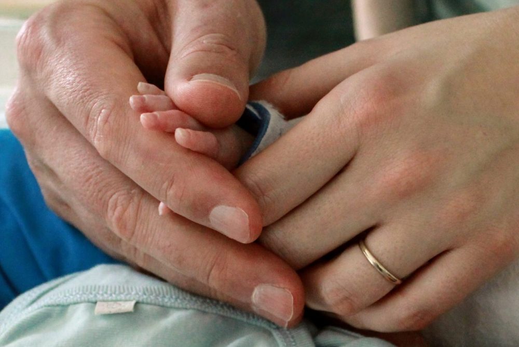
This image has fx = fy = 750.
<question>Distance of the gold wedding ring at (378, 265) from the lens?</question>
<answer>About 0.237 meters from the camera.</answer>
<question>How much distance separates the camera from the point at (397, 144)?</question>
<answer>0.229 meters or so.</answer>
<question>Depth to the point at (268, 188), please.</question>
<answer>It's about 0.236 meters away.</answer>
